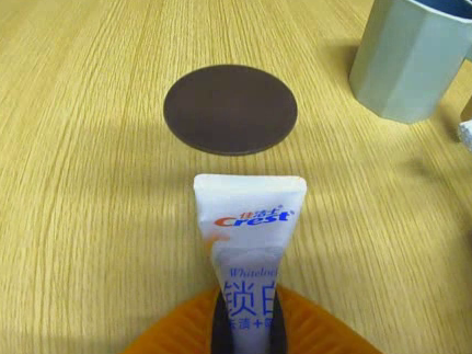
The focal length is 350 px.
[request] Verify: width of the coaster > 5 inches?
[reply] Nope
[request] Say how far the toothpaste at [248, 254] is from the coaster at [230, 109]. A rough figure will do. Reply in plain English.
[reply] Between the toothpaste and the coaster, the distance is 5 inches.
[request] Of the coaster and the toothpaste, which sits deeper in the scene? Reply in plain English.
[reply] Of the coaster and the toothpaste, the more distant from the viewpoint is the coaster.
